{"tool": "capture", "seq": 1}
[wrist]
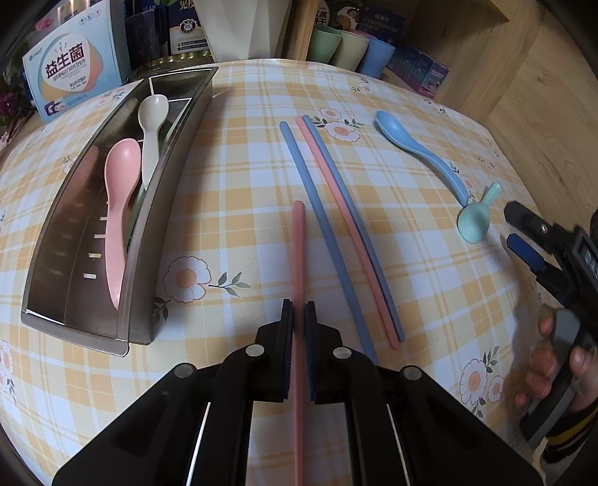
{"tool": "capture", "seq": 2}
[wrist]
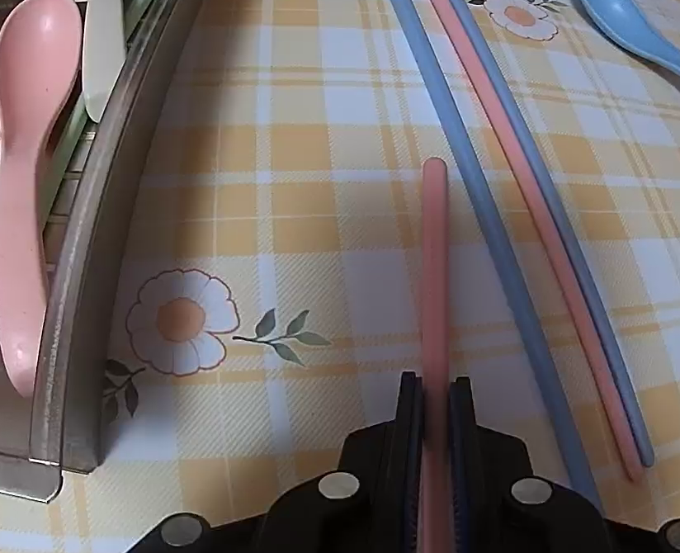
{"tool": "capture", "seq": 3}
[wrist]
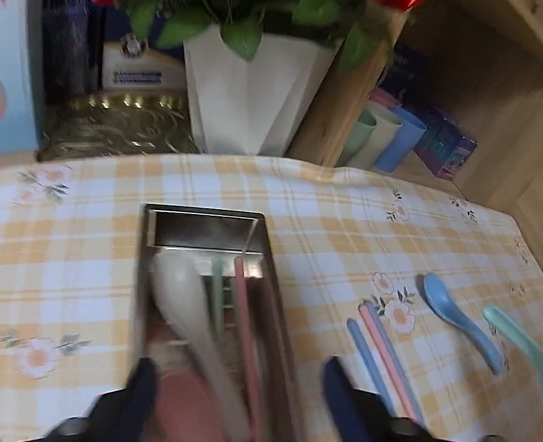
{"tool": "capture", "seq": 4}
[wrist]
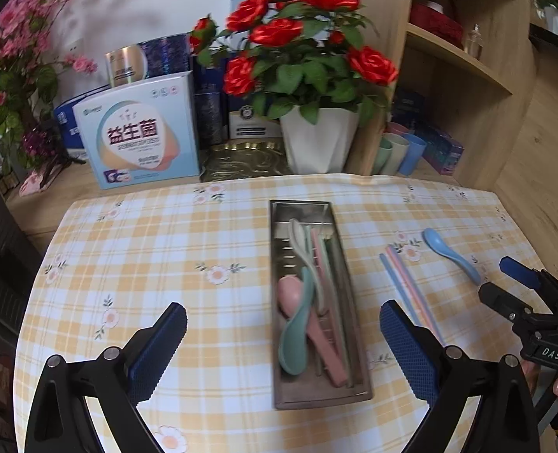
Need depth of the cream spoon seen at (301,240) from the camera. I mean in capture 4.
around 0.349 m
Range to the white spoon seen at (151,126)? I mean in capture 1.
around 0.164 m
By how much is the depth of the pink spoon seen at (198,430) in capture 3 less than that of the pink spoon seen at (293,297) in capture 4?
0.114 m
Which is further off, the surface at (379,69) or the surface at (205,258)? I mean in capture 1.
the surface at (379,69)
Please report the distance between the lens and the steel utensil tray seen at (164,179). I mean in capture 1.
around 0.120 m
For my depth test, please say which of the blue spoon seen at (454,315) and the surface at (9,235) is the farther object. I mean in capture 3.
the blue spoon seen at (454,315)
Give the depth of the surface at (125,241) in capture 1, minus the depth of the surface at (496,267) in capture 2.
-0.036 m
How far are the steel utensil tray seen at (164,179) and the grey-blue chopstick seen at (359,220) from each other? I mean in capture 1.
around 0.138 m
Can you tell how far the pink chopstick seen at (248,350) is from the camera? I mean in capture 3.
around 0.219 m
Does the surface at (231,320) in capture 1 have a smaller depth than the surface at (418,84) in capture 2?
yes
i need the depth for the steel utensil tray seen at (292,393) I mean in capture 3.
around 0.170 m
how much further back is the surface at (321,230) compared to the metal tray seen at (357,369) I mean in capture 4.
around 0.162 m
